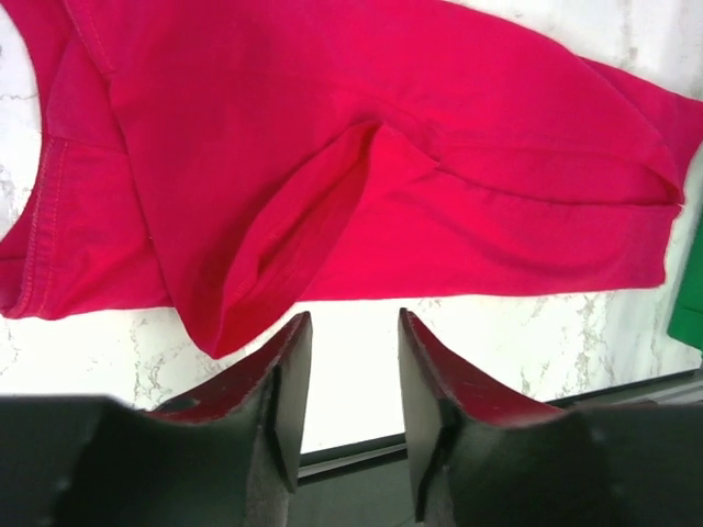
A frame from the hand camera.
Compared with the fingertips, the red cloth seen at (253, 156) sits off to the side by 62 mm left.
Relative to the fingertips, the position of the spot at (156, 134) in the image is higher.
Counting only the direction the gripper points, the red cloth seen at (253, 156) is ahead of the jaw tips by 140 mm.
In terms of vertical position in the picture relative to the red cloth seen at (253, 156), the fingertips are further down.
